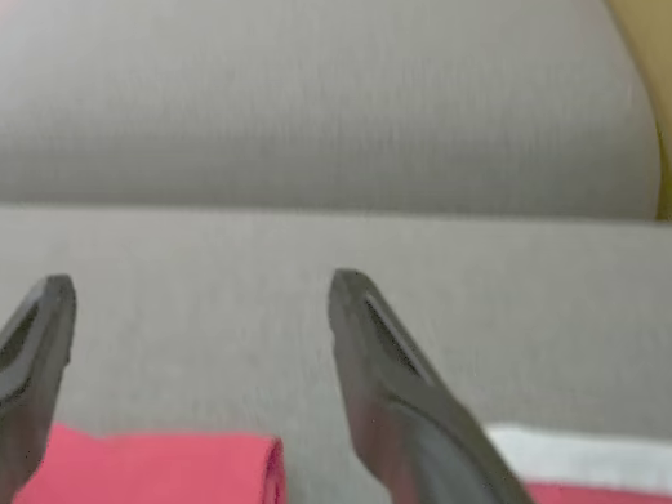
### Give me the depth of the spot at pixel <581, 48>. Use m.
roughly 0.502 meters

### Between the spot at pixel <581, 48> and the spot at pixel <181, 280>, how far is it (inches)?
roughly 14.1 inches

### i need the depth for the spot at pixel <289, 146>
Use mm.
roughly 447 millimeters

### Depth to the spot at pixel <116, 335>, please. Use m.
roughly 0.267 meters

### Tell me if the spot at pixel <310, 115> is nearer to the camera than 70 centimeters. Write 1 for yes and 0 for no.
1

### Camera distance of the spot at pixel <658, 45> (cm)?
roughly 53.0 centimeters

